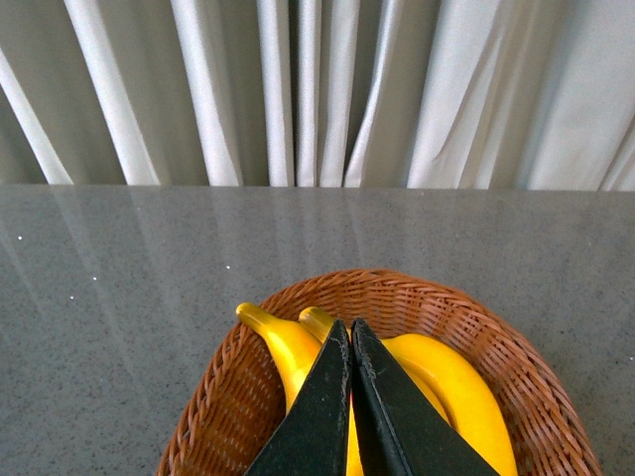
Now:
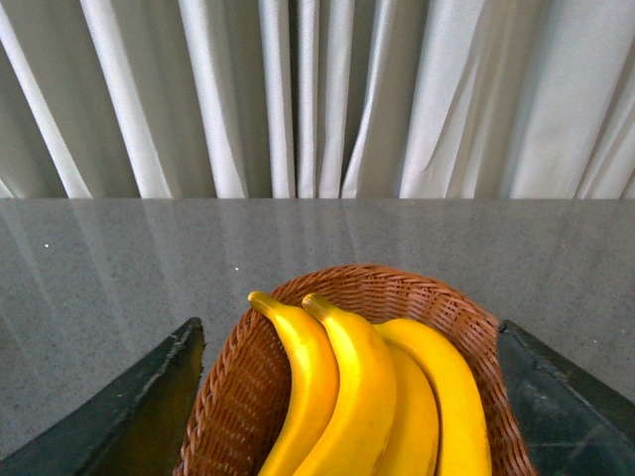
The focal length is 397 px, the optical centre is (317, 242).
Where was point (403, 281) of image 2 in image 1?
[415, 289]
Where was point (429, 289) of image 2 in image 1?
[445, 299]
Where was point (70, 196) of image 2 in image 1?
[50, 182]
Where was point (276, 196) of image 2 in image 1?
[273, 184]
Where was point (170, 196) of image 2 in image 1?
[158, 183]
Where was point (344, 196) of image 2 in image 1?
[348, 185]
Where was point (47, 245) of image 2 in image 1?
[20, 237]
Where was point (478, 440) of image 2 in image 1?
out of view
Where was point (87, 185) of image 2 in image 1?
[68, 171]
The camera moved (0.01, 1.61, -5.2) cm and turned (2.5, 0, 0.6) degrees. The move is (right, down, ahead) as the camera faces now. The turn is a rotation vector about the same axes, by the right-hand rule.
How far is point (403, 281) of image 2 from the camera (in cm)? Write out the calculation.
Match in image 1: (415, 289)
Lens distortion: small
Corrected for the turn = (415, 289) rotated by (-2.5, 0, -0.6) degrees = (416, 306)
Parallax in y = 306 - 281 = 25 px
Pixels from centre = 306 - 242 = 64 px
Depth = (focal length * move down - pixels from centre * move ahead) / parallax = (397 * 1.61 - 64 * (-5.2)) / 25 = (639.17 - (-332.8)) / 25 = 971.97 / 25 = 38.9 cm
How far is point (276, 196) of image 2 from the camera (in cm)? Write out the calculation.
Match in image 1: (273, 184)
Lens distortion: small
Corrected for the turn = (273, 184) rotated by (-2.5, 0, -0.6) degrees = (273, 202)
Parallax in y = 202 - 196 = 6 px, too small to triangulate
Depth ~ 68.4 cm
